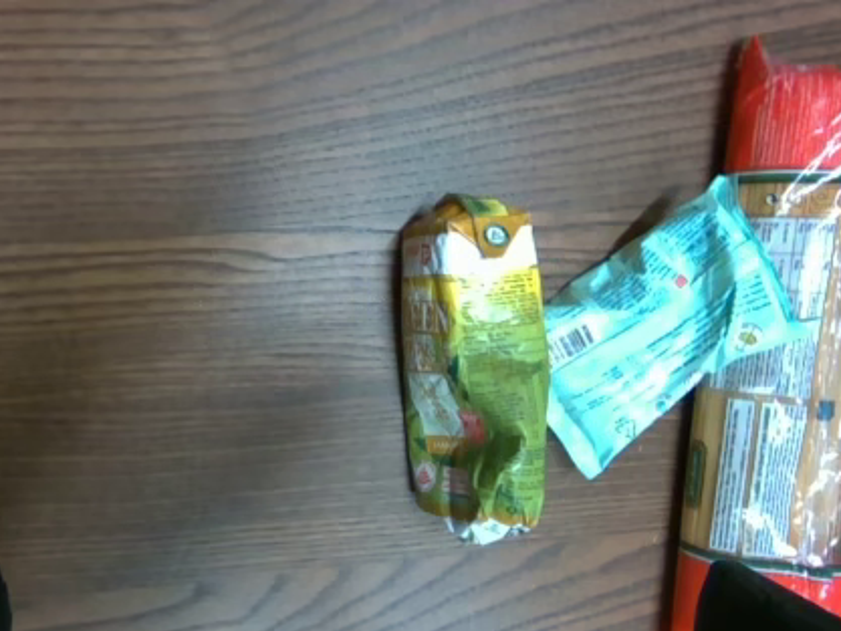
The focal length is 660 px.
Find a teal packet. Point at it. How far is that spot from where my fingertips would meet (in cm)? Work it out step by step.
Where the fingertips would meet: pixel (335, 596), depth ~ 9.5 cm
Teal packet: pixel (676, 309), depth ~ 29.6 cm
Ahead = object depth - fingertip depth = 29.6 - 9.5 = 20.1 cm
Right of the fingertips ~ 15.3 cm
Down from the fingertips ~ -5.9 cm
Distance = sqrt(ahead**2 + right**2 + down**2) = sqrt(20.1**2 + 15.3**2 + (-5.9)**2) = 25.9 cm
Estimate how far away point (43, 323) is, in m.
0.285
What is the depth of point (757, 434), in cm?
30.3
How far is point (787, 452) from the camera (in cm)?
29.9
